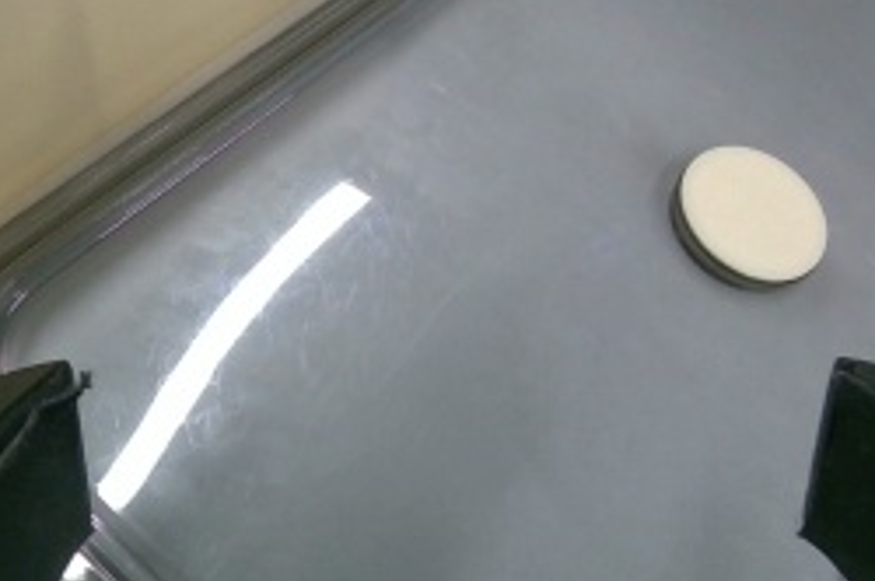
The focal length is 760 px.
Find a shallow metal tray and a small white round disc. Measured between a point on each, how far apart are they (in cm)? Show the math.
Shallow metal tray: pixel (470, 113), depth ≈ 17.2 cm
Small white round disc: pixel (750, 215), depth ≈ 17.0 cm
Difference across the image ≈ 6.7 cm
Depth difference = 17.2 − 17.0 = 0.2 cm
Straight-line distance = √(difference across the image² + depth difference²) = √(6.7² + 0.2²) = 6.7 cm
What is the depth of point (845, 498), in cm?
7.4
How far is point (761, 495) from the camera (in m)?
0.15
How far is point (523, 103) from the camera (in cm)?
17.6
